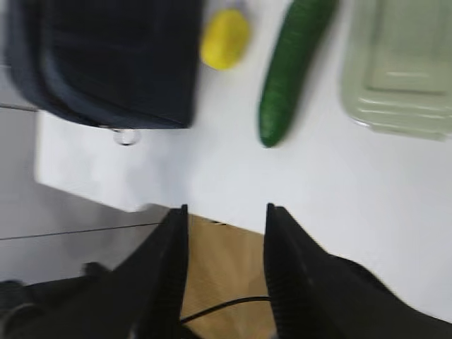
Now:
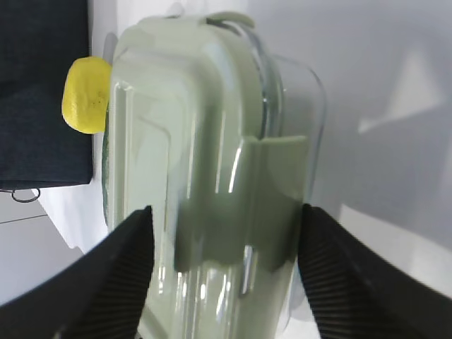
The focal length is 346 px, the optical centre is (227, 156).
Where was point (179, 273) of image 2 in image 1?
out of view
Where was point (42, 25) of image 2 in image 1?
out of view
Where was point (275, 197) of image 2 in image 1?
out of view
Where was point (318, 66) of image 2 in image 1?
out of view
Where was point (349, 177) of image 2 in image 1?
out of view
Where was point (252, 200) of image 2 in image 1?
out of view
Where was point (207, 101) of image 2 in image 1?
out of view
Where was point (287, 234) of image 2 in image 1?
out of view
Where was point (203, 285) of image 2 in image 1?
out of view
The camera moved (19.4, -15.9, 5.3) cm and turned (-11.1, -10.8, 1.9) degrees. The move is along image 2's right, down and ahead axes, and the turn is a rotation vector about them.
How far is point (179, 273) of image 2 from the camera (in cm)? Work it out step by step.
Same point in image 1: out of view, so can't triangulate
Depth ≈ 11.9 cm
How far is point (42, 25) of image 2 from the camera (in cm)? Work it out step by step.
Same point in image 1: out of view, so can't triangulate
Depth ≈ 32.6 cm
